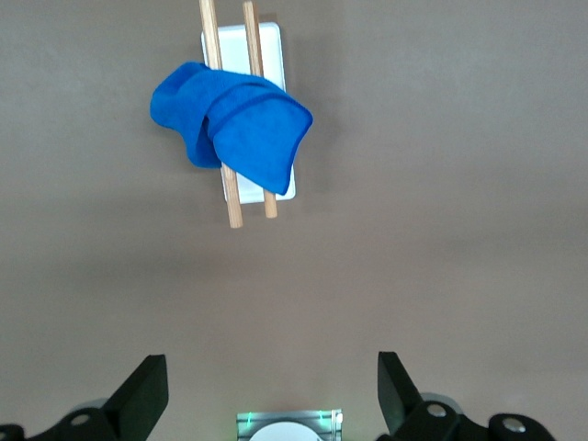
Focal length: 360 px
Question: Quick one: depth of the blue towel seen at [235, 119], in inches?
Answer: approximately 14.7 inches

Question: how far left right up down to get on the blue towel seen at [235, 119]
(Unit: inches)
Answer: left 2.1 inches; up 6.0 inches

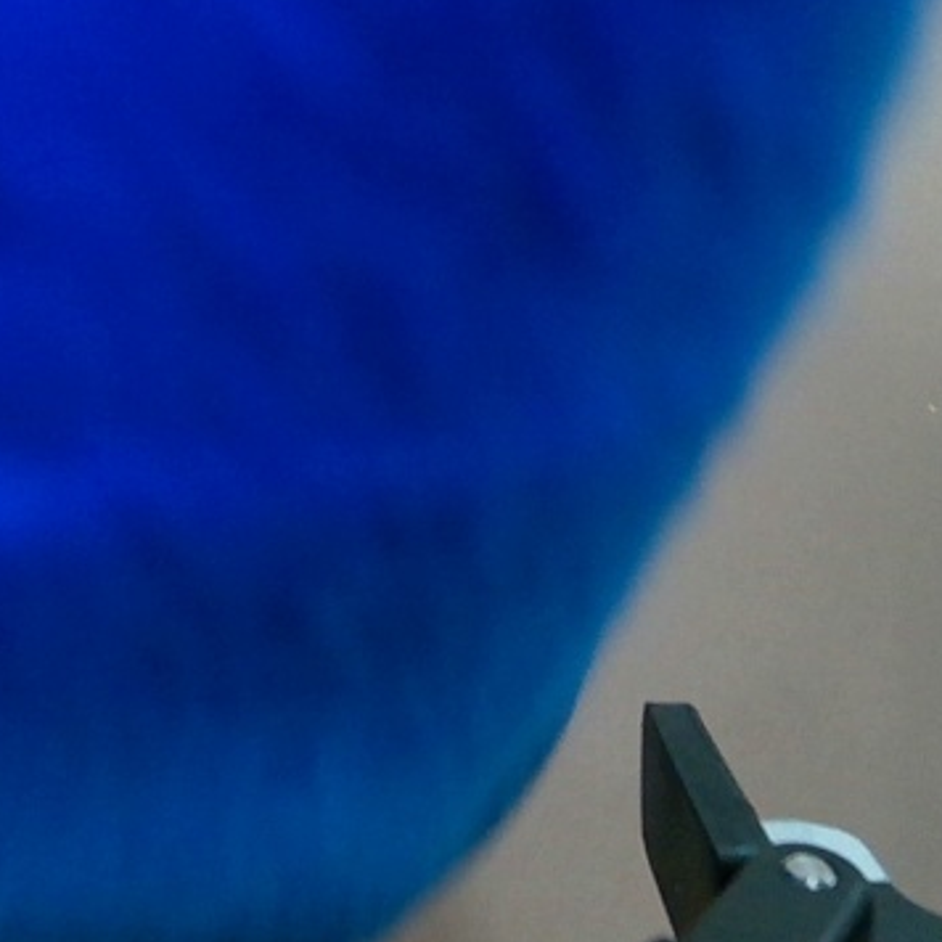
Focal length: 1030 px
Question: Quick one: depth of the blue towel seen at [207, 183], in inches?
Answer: approximately 8.8 inches

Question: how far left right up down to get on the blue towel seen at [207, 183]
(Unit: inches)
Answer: left 1.4 inches; up 3.6 inches

